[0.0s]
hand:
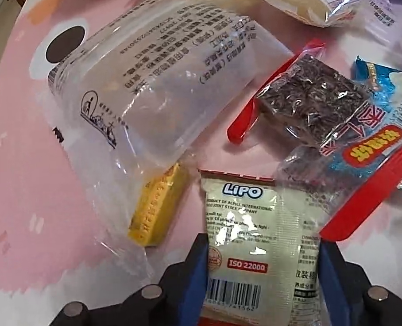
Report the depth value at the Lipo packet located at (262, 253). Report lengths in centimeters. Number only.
10.7

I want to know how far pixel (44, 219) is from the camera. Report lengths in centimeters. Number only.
15.2

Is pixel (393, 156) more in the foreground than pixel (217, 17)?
yes

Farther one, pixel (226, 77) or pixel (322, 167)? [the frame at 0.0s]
pixel (226, 77)

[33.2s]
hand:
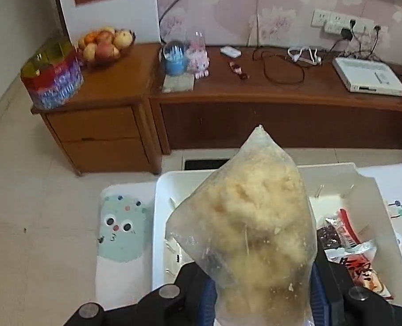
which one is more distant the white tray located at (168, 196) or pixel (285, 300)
white tray located at (168, 196)

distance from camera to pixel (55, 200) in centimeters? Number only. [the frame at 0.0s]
15.3

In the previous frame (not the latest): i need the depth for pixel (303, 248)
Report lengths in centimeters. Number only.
10.3

